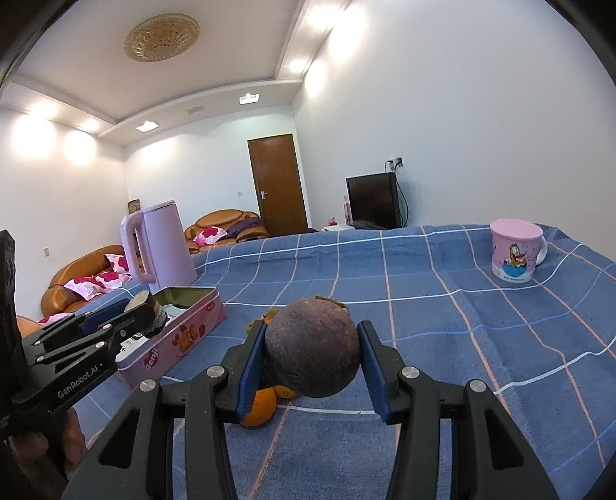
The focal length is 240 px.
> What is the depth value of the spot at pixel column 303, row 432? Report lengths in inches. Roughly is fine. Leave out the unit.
6
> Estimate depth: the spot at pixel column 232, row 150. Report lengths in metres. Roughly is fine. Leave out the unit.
3.92
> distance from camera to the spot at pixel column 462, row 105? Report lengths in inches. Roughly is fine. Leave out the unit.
33
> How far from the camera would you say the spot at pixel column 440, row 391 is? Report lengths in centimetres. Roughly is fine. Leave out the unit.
7
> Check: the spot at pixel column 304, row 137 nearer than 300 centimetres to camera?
No
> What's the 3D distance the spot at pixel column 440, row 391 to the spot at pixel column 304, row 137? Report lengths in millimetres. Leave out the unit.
4274
